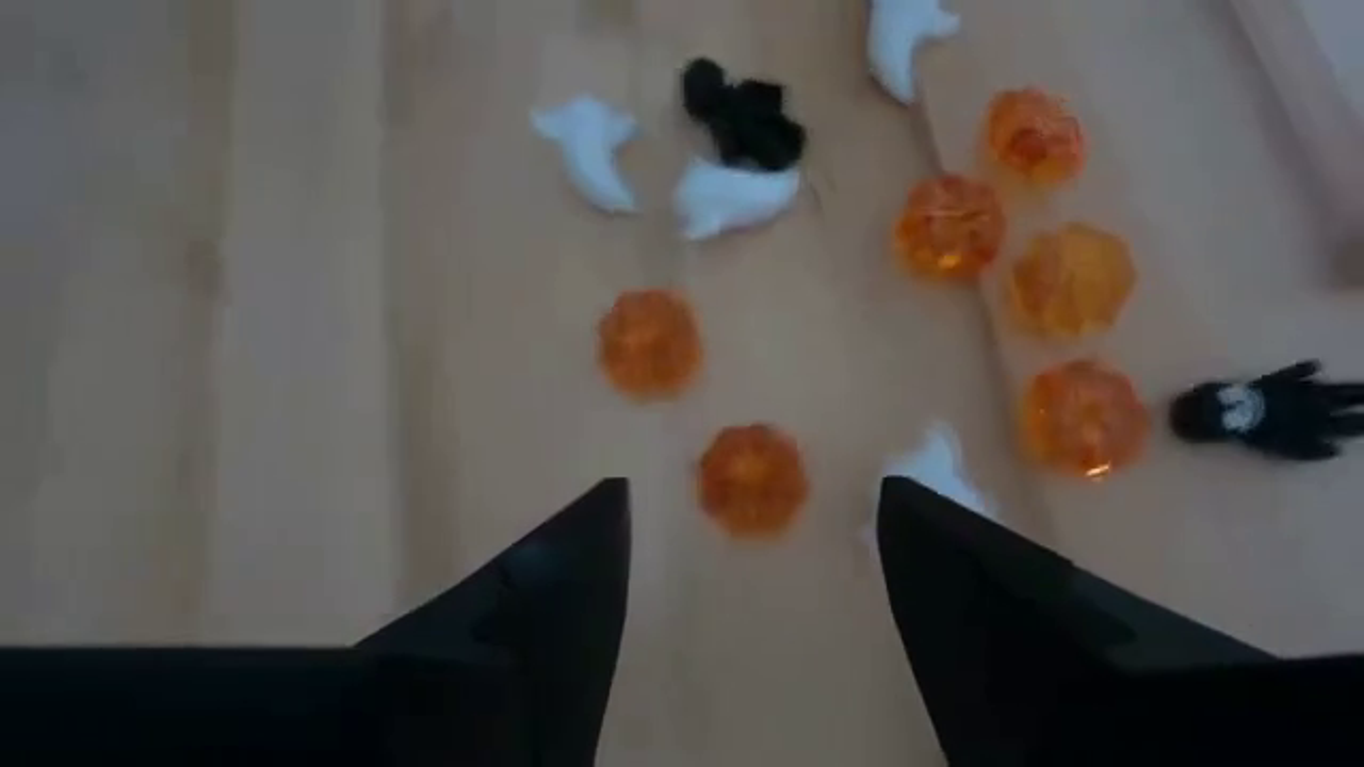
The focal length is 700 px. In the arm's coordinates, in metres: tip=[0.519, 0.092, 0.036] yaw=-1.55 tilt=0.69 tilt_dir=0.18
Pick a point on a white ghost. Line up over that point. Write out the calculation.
White ghost: at (585, 126)
Spot straight below the gripper: (759, 531)
Gap right in the picture ≈ -0.039 m
Gap up in the picture ≈ 0.098 m
Picture right, in the arm's axes = (cos(yaw), sin(yaw)) = (cos(-1.55), sin(-1.55)) = (0.021, -1.000)
Picture up, in the arm's axes = (-sin(yaw), cos(yaw)) = (1.000, 0.021)
Move = gap right × picture right + gap up × picture up = -0.039 × (0.021, -1.000) + 0.098 × (1.000, 0.021) = (0.097, 0.041) m
Goal = tip + move = (0.519, 0.092) + (0.097, 0.041) = (0.616, 0.133) m
Distance to move = √(0.097² + 0.041²) = 0.105 m
Lined up to begin with (within 0.02 m)? 0.105 ≥ 0.02, so no
